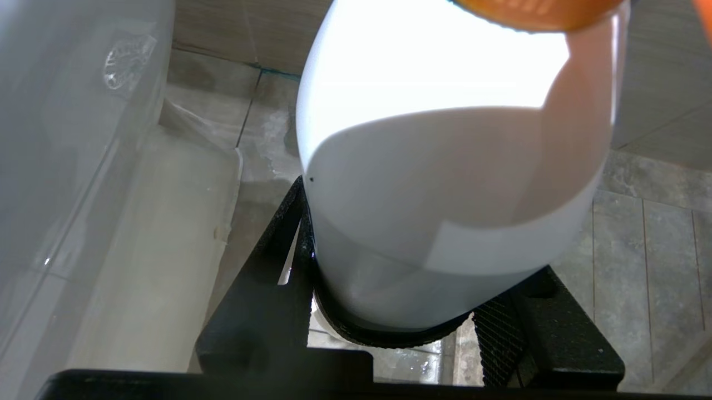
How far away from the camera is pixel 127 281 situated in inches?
16.86

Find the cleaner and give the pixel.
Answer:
(445, 166)

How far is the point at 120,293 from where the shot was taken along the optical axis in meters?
0.423
